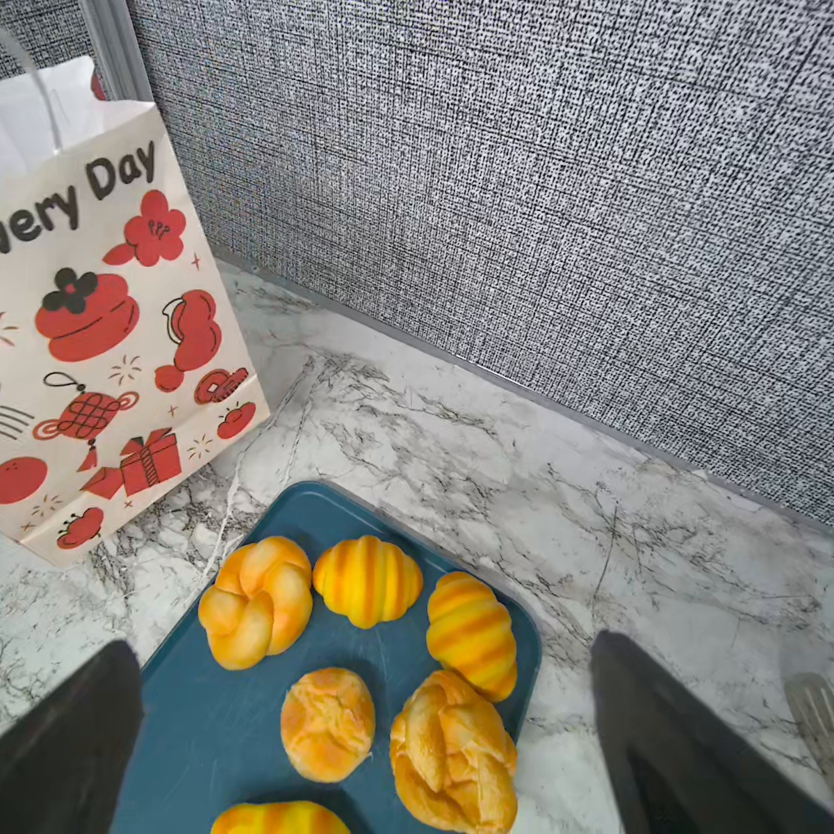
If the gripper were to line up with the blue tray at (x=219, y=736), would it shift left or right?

Left

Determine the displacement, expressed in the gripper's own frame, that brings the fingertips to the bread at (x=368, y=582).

0.001m right / 0.200m down / 0.216m forward

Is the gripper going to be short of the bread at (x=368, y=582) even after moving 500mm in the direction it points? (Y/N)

N

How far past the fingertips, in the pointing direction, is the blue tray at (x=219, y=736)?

0.149m

